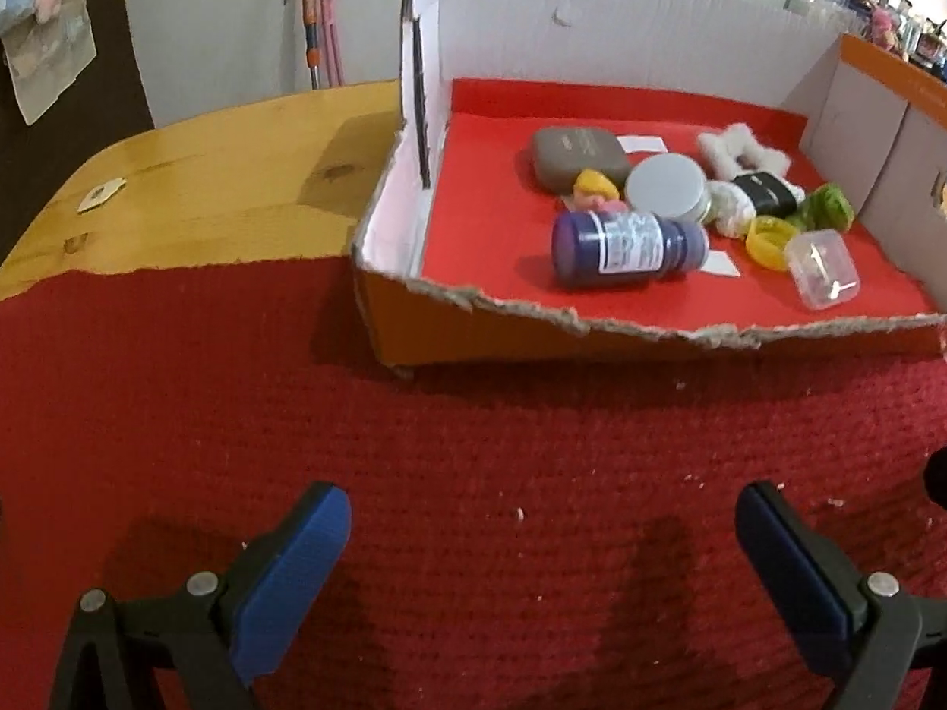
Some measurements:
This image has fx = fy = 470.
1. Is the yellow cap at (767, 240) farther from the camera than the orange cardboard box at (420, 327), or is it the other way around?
The yellow cap
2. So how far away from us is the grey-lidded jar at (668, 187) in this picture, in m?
0.194 meters
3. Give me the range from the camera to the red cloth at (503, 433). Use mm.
140 millimeters
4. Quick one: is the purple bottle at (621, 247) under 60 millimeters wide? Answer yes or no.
Yes
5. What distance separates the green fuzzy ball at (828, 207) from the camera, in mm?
191 millimeters
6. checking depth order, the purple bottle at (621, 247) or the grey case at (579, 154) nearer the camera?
The purple bottle
